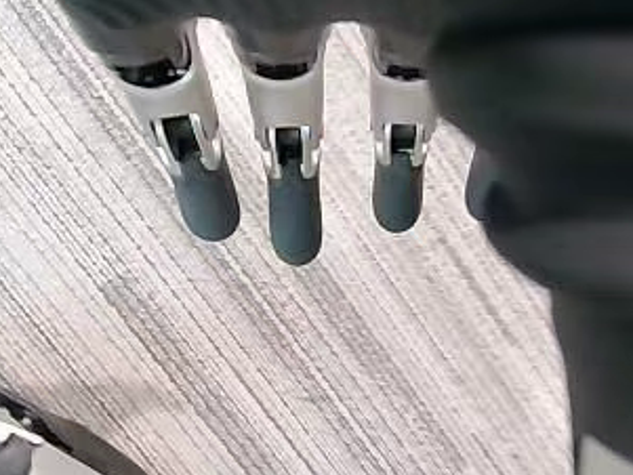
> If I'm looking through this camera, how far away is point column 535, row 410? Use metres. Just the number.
0.545
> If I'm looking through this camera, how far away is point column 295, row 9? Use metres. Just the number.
0.085
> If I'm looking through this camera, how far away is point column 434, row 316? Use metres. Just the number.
0.535
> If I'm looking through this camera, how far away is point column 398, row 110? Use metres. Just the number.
0.144
